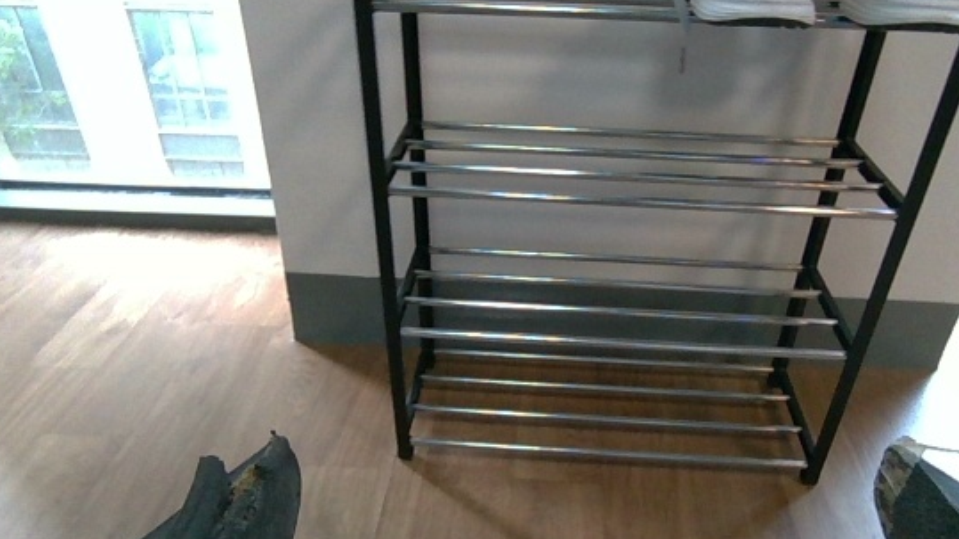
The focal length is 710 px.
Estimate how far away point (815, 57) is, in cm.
78.5
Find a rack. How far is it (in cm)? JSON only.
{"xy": [566, 362], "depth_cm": 96.0}
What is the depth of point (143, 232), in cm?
135.0
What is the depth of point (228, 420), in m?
0.897
